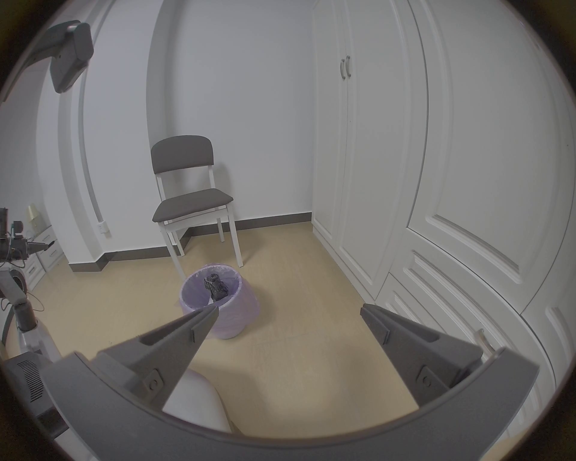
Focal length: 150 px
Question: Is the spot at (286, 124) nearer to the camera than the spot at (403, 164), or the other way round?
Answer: The spot at (403, 164)

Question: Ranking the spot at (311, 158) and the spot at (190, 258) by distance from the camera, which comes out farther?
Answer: The spot at (311, 158)

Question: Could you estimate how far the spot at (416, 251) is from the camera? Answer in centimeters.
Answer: 38.0 cm

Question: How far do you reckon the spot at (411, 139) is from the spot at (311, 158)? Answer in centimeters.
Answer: 95.1 cm

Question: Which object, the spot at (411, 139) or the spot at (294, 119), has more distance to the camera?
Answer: The spot at (294, 119)

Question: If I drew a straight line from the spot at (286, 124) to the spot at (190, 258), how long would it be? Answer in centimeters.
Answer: 121.3 cm

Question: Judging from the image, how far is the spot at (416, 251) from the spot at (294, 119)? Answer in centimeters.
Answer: 116.8 cm

